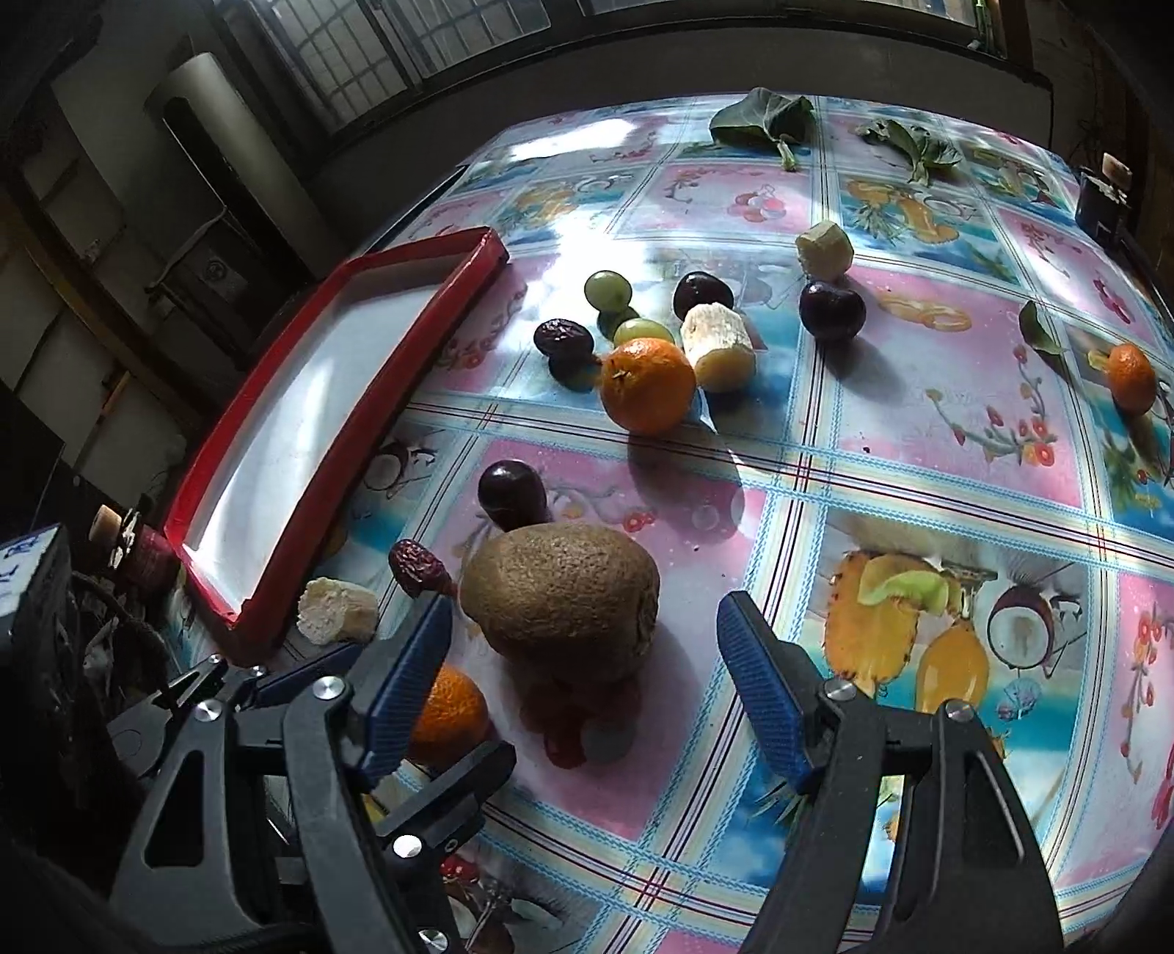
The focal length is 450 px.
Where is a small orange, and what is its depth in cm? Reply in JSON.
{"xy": [646, 379], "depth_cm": 15.4}
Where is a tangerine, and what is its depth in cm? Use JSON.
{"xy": [450, 726], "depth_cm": 11.6}
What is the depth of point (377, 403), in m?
0.218
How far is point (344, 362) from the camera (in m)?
0.297
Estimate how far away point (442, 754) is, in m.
0.116
